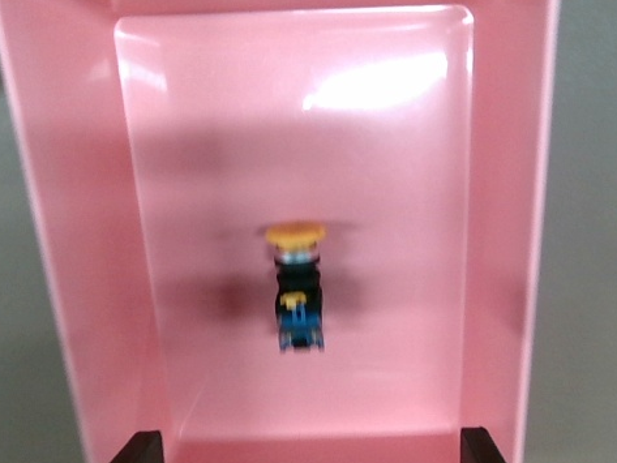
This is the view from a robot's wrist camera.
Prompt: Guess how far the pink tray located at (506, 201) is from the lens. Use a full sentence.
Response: Along the camera's viewing axis, the pink tray located at (506, 201) is 26.8 centimetres out.

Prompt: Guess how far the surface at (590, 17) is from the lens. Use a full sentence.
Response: Along the camera's viewing axis, the surface at (590, 17) is 30.2 centimetres out.

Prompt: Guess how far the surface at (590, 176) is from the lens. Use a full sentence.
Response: Along the camera's viewing axis, the surface at (590, 176) is 32.4 centimetres out.

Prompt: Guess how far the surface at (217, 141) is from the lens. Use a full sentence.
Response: Along the camera's viewing axis, the surface at (217, 141) is 33.2 centimetres out.

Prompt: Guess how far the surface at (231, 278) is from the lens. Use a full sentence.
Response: Along the camera's viewing axis, the surface at (231, 278) is 35.5 centimetres out.

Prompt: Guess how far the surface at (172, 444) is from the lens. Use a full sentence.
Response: Along the camera's viewing axis, the surface at (172, 444) is 38.1 centimetres out.

